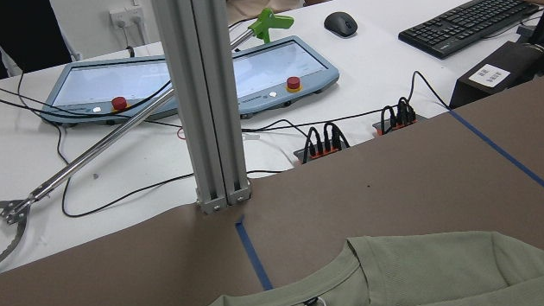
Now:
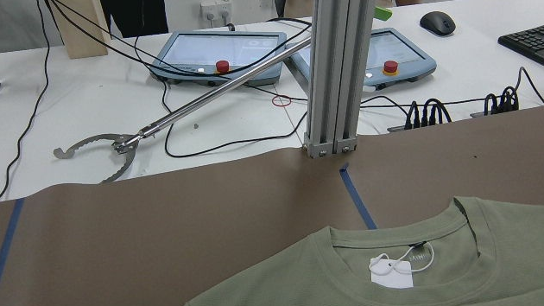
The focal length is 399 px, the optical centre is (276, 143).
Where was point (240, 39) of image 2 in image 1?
[139, 66]
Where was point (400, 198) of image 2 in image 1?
[295, 247]
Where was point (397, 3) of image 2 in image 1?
[305, 0]
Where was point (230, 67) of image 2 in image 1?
[129, 103]
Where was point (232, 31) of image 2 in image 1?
[130, 57]
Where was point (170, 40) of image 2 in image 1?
[62, 76]
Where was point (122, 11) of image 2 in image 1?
[10, 40]
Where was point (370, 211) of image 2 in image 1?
[265, 268]
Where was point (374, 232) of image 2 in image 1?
[269, 293]
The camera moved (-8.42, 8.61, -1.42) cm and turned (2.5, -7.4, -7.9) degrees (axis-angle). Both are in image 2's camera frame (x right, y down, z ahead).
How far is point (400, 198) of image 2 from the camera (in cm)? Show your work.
In image 1: (295, 247)
Lens distortion: small
With the camera's turn undone = (295, 247) rotated by (-2.5, 7.4, 7.9) degrees = (331, 272)
Shift in y = 272 - 198 = 74 px
Pixels from centre = 272 - 143 = 129 px
Depth = (focal length · move down - pixels from centre · move ahead) / shift = (399 · 8.61 - 129 · (-1.42)) / 74 = (3435.39 - (-183.18)) / 74 = 3618.57 / 74 = 48.9 cm
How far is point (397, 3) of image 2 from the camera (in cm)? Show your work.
In image 1: (305, 0)
Lens distortion: small
With the camera's turn undone = (305, 0) rotated by (-2.5, 7.4, 7.9) degrees = (375, 25)
Shift in x = 375 - 397 = -22 px
Pixels from centre = 375 - 276 = 99 px
Depth = (focal length · move right - pixels from centre · move ahead) / shift = (399 · (-8.42) - 99 · (-1.42)) / (-22) = (-3359.58 - (-140.58)) / (-22) = -3219 / (-22) = 146.3 cm
